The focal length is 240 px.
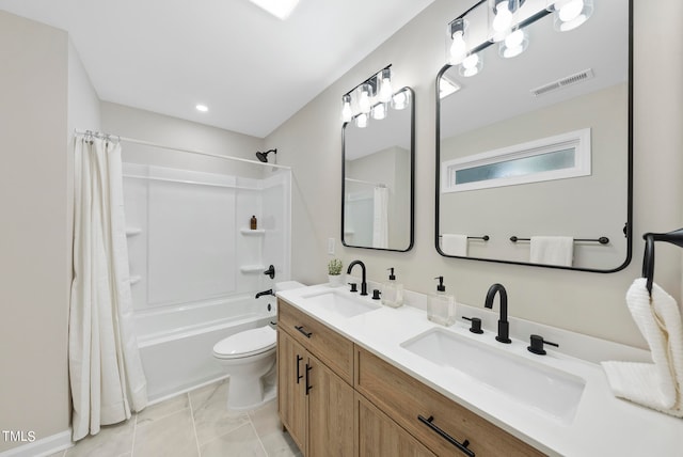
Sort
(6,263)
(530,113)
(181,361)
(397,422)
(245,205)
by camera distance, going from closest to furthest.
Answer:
(397,422) → (530,113) → (6,263) → (181,361) → (245,205)

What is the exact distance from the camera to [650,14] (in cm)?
74

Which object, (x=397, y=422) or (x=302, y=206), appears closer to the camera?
(x=397, y=422)

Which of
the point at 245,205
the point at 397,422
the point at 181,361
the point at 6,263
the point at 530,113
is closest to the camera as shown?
the point at 397,422

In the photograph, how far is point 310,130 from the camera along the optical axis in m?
2.28

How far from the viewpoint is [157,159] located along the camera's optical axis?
2594mm

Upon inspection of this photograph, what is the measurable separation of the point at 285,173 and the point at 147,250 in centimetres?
162

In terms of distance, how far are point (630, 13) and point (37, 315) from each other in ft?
9.83

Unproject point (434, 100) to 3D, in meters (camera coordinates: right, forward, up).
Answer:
(0.49, 1.27, 0.66)

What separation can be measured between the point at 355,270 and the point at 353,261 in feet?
0.25

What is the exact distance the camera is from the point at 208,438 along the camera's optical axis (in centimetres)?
154

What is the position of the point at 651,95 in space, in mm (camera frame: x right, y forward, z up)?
(933, 733, 400)

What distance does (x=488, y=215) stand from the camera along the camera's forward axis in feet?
3.53

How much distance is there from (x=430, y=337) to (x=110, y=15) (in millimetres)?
2399

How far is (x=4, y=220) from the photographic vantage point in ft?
4.40

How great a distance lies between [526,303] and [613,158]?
0.57 metres

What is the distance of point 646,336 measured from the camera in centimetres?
58

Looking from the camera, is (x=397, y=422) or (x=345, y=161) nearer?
(x=397, y=422)

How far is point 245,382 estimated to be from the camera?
5.96 feet

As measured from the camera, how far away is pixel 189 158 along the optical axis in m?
2.77

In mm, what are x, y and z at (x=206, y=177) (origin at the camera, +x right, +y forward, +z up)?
(-1584, 2857, 595)

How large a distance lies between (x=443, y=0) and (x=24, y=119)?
2.36 metres
